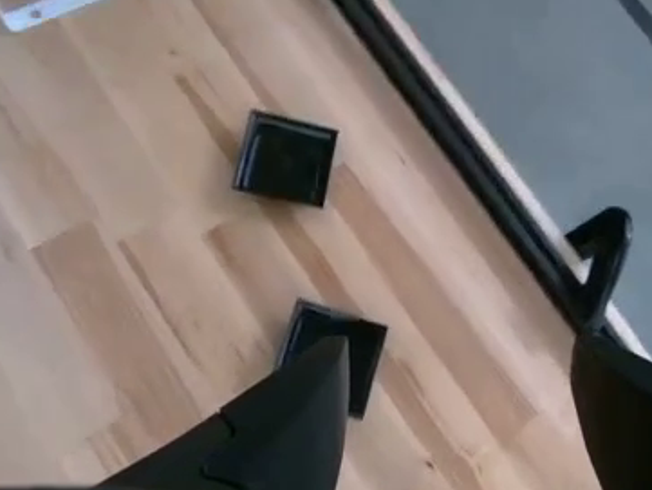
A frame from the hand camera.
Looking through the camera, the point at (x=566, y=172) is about 146.6 cm away.
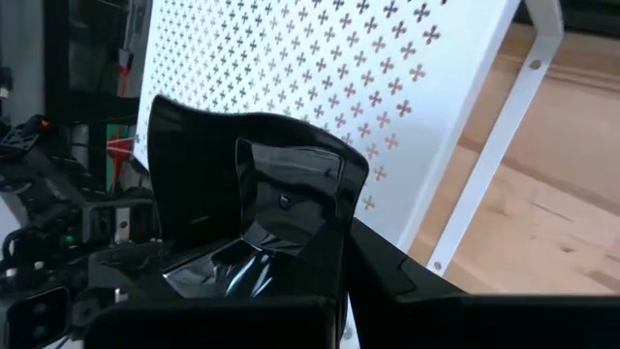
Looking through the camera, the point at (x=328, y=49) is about 17.2 cm away.
